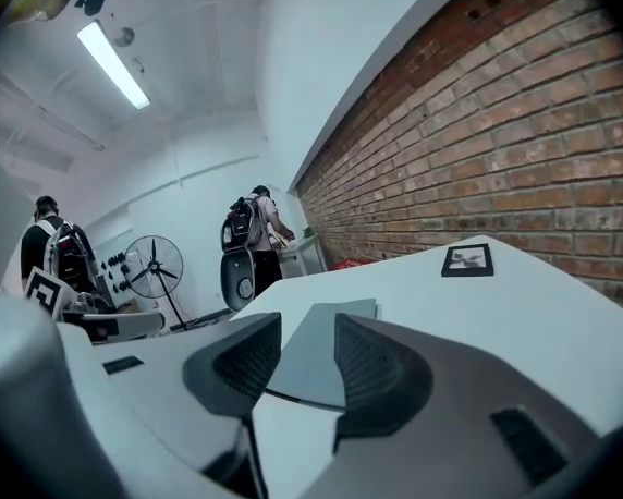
Is the camera more than 0.4 m away from the notebook at [321, 366]? (Y/N)
N

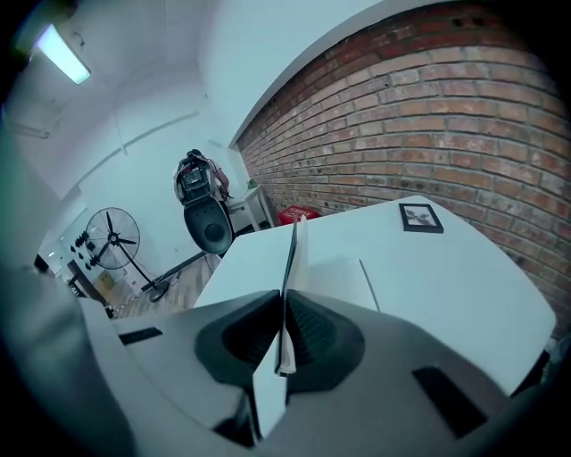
Is the camera more than 0.78 m away from pixel [176, 231]? (Y/N)
Y

